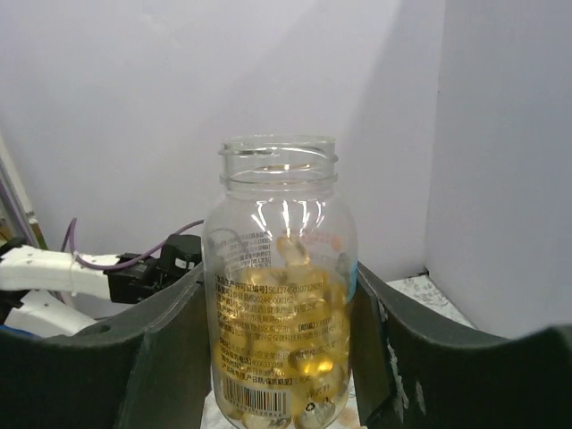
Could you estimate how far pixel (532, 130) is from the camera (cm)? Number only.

61.6

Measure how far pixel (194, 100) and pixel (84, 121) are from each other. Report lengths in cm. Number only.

21.8

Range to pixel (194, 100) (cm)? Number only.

72.5

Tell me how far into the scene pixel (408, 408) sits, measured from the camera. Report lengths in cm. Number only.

7.0

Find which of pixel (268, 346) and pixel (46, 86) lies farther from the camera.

pixel (46, 86)

